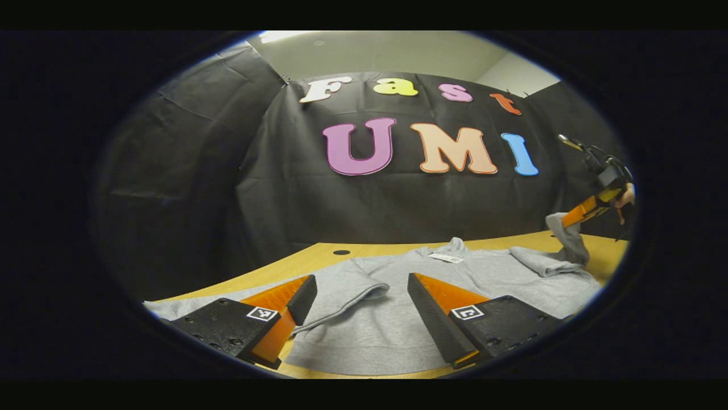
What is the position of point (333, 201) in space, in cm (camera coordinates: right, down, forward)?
(-11.8, -3.0, 69.6)

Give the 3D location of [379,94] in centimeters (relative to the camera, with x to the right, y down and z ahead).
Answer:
(7.7, -64.0, 73.0)

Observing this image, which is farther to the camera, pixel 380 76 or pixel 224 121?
pixel 380 76

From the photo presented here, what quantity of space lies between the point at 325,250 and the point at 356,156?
0.424m

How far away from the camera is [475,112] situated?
670 millimetres

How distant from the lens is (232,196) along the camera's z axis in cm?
62.0

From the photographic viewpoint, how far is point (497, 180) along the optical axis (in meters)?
0.621

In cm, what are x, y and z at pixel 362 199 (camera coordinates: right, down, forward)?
(-0.6, -3.9, 68.9)

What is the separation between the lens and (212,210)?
49.8cm

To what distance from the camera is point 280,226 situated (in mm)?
696

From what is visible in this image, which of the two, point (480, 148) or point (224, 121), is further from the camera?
point (480, 148)

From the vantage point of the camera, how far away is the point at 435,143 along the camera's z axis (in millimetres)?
664

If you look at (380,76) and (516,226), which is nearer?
(516,226)

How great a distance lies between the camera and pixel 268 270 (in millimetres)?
354

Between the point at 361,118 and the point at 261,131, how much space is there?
1.622 feet

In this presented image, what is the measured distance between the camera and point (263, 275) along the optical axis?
0.324m

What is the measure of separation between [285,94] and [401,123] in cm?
67.0

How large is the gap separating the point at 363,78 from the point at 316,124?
0.437 metres

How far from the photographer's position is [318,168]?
71.6cm

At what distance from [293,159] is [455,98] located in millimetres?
895

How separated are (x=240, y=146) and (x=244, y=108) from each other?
8.60 inches
